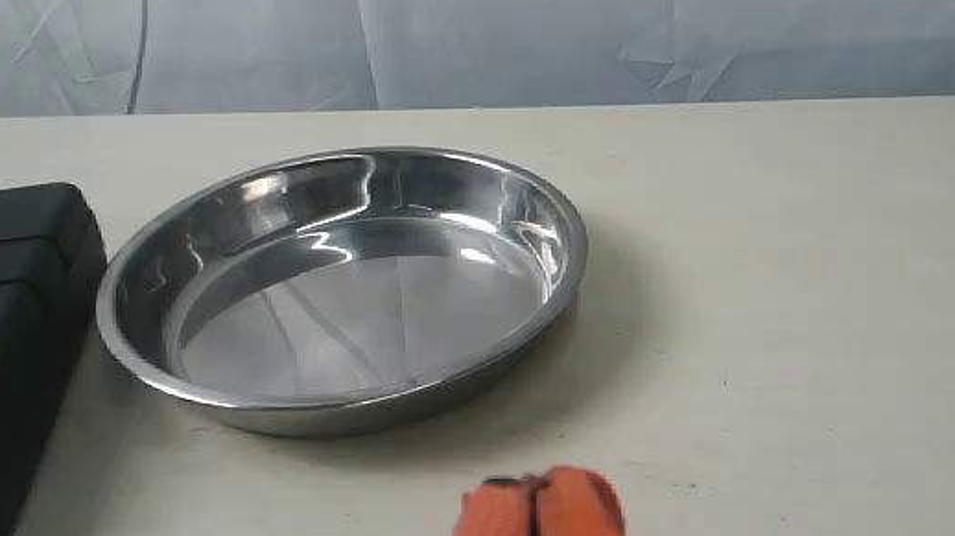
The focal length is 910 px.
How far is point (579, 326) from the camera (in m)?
0.454
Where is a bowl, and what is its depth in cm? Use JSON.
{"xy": [349, 280], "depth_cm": 50.0}
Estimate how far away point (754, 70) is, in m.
0.735
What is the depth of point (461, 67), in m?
0.750
